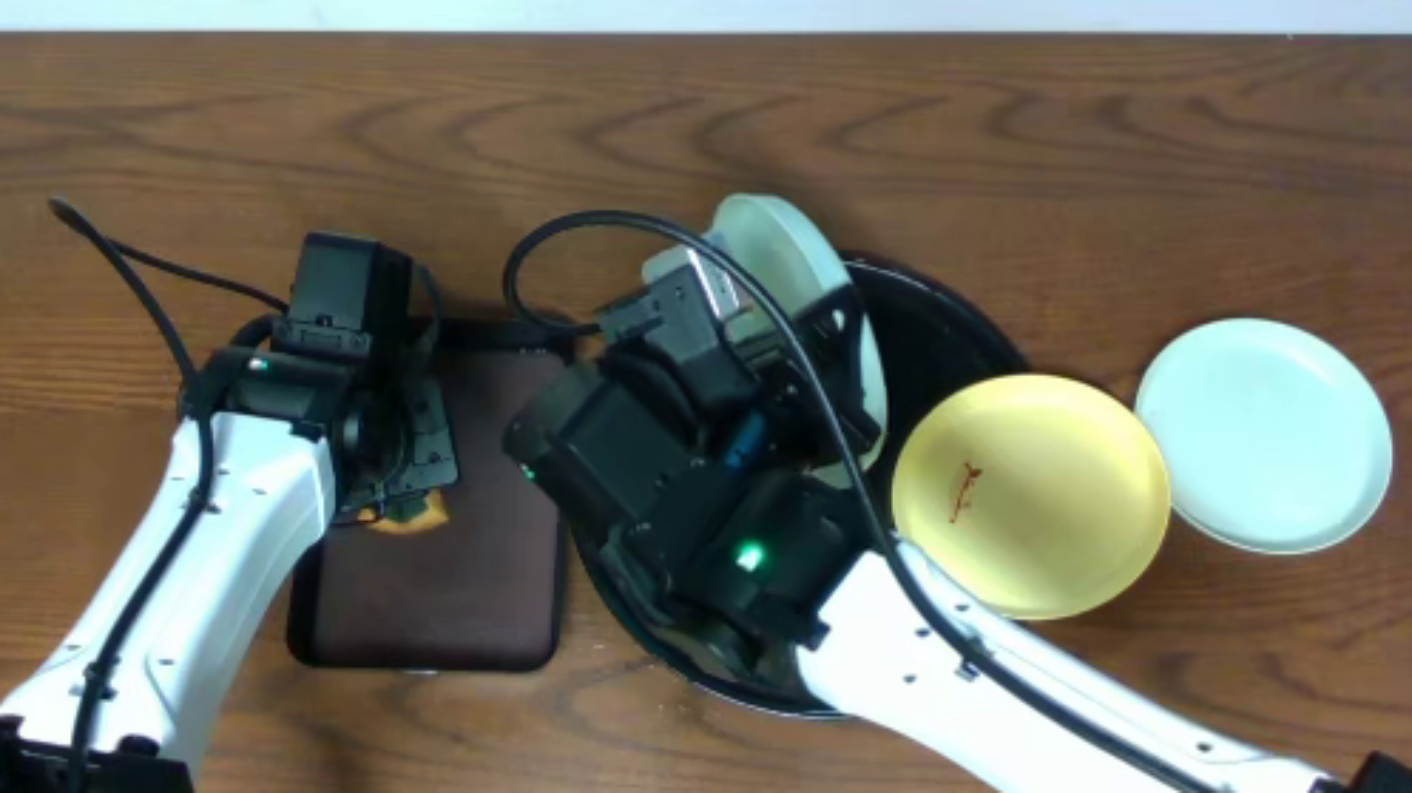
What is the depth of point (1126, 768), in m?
0.44
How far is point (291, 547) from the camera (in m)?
0.56
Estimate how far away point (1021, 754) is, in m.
0.45
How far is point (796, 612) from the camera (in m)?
0.50
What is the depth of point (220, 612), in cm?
49.7
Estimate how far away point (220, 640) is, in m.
0.50
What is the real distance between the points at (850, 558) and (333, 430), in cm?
23.6
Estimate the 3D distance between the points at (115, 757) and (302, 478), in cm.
16.0
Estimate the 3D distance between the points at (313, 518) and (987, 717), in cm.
29.6
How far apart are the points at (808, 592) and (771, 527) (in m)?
0.03
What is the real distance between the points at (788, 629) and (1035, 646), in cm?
9.0
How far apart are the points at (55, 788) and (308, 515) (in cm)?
16.0
